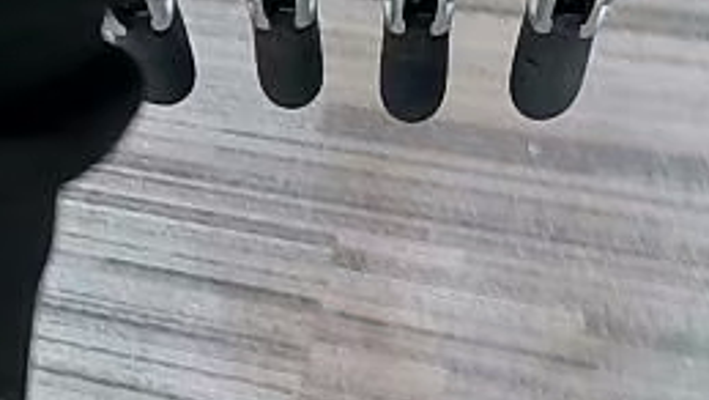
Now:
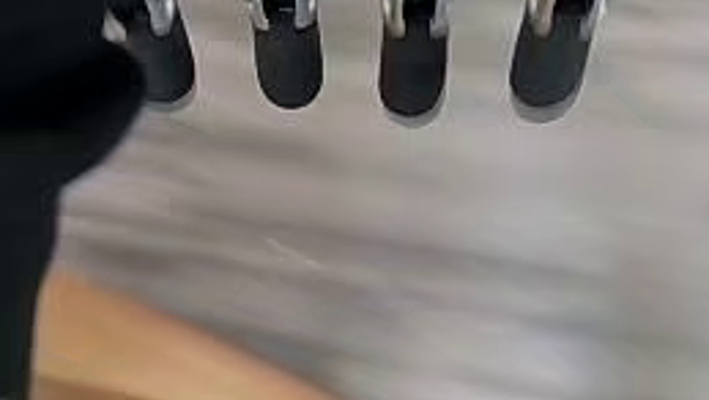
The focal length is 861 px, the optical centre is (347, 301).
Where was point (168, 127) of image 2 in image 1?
out of view
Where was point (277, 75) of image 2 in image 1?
on the gripper
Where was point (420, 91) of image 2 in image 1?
on the gripper
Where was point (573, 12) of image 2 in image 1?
on the gripper
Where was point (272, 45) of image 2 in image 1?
on the gripper
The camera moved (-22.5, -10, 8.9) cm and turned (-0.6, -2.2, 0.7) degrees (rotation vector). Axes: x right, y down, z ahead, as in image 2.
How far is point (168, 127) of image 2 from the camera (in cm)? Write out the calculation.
In image 1: out of view, so can't triangulate
Depth ≈ 66.7 cm
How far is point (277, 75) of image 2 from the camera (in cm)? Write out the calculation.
In image 1: it moves with the camera, so can't triangulate
Depth ≈ 20.5 cm
